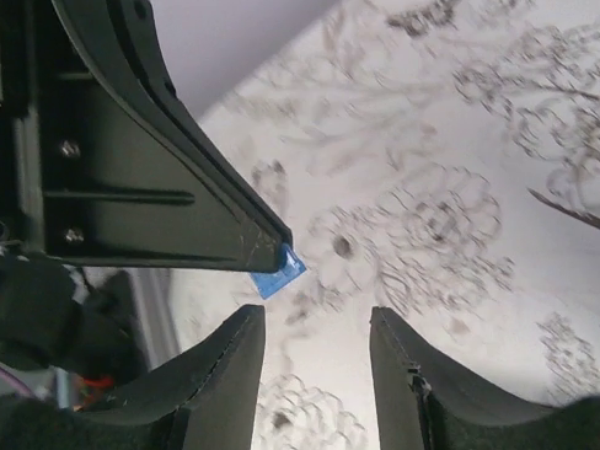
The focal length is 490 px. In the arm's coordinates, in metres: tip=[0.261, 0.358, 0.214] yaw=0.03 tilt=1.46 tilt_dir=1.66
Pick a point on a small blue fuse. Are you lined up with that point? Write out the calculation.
Small blue fuse: pixel (268, 285)
Spot straight below the gripper: (461, 445)
Error right in the picture ≈ -0.017 m
Error up in the picture ≈ 0.018 m
Picture right, in the arm's axes = (cos(yaw), sin(yaw)) = (cos(0.03), sin(0.03)) = (1.000, 0.030)
Picture up, in the arm's axes = (-sin(yaw), cos(yaw)) = (-0.030, 1.000)
Move = error right × picture right + error up × picture up = -0.017 × (1.000, 0.030) + 0.018 × (-0.030, 1.000) = (-0.018, 0.017) m
Target = tip + move = (0.261, 0.358) + (-0.018, 0.017) = (0.243, 0.375) m
Length of the move = √((-0.018)² + 0.017²) = 0.025 m
Lined up (within 0.02 m)? 0.025 ≥ 0.02, so no
